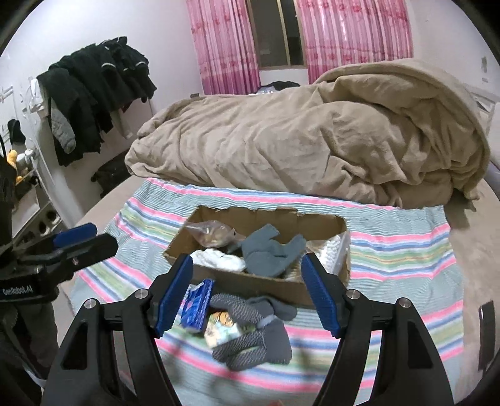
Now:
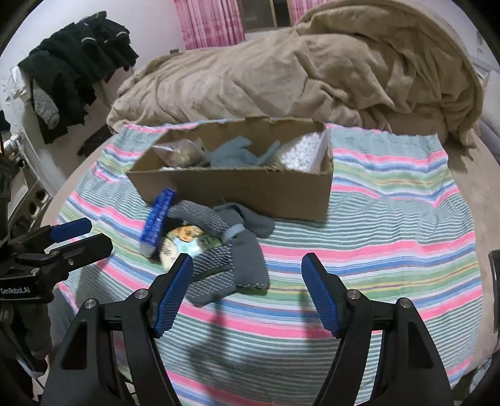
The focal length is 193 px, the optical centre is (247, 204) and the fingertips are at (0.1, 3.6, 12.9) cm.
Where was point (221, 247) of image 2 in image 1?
[256, 332]
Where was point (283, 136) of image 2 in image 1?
[308, 231]
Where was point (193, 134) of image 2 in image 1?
[224, 214]
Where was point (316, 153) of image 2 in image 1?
[337, 257]
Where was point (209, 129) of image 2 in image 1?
[240, 212]
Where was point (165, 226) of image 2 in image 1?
[208, 312]
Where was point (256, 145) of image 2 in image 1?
[283, 234]
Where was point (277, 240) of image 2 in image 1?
[299, 323]
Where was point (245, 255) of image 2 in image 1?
[275, 337]
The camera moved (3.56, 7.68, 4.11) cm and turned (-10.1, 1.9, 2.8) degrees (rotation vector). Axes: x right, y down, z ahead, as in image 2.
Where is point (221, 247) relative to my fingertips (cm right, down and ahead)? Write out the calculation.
In image 1: (256, 332)
Lens distortion: too large to triangulate
Estimated depth ≈ 17.9 cm
Right of the camera = (x - centre x) · depth / focal length = (221 - 247) · 17.9 / 193 = -2.4 cm
Down from the camera = (y - centre y) · depth / focal length = (247 - 204) · 17.9 / 193 = 4.0 cm
Offset = (right, down, depth) - fingertips = (-2.4, 4.0, 17.9) - (0.1, 3.6, 12.9) = (-2.5, 0.4, 5.0) cm
Between the fingers? no
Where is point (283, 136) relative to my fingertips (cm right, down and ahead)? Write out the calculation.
In image 1: (308, 231)
Lens distortion: too large to triangulate
Estimated depth ≈ 25.8 cm
Right of the camera ≈ 5.2 cm
Down from the camera ≈ -9.7 cm
Offset = (right, down, depth) - fingertips = (5.2, -9.7, 25.8) - (0.1, 3.6, 12.9) = (5.1, -13.3, 12.9) cm
Between the fingers? no
